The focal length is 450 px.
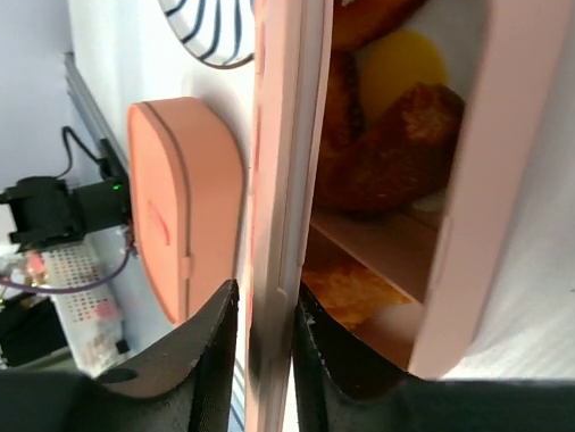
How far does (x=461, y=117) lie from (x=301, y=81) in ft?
0.203

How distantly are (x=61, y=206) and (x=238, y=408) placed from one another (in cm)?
31.4

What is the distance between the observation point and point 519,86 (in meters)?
0.114

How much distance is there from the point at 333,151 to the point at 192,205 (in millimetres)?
139

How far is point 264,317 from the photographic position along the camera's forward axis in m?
0.112

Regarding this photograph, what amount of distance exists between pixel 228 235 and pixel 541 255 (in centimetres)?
22.3

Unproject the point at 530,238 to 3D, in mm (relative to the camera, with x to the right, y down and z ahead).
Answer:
(80, 7, 149)

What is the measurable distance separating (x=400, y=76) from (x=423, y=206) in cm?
4.9

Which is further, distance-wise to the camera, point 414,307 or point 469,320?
point 414,307

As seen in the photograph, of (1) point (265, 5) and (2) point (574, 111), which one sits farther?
(2) point (574, 111)

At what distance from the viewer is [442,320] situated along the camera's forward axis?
0.142 metres

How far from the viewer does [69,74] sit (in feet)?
2.349

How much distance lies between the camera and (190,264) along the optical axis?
1.069 feet

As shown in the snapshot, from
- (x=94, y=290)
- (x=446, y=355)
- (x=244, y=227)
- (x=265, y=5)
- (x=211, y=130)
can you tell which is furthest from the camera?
(x=94, y=290)

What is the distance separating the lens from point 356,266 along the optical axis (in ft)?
0.607

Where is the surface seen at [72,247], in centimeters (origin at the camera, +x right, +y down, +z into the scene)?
(-46.4, 6.7, 93.8)

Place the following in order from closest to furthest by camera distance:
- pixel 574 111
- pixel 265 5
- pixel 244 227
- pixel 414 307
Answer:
pixel 265 5 → pixel 574 111 → pixel 414 307 → pixel 244 227

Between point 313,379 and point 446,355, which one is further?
point 446,355

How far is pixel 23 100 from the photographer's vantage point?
2.419 ft

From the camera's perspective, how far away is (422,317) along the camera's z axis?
137 millimetres

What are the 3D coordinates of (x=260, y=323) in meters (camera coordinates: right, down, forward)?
(-0.007, 0.027, 0.113)

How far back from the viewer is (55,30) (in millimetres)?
684

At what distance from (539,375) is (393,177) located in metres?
0.089
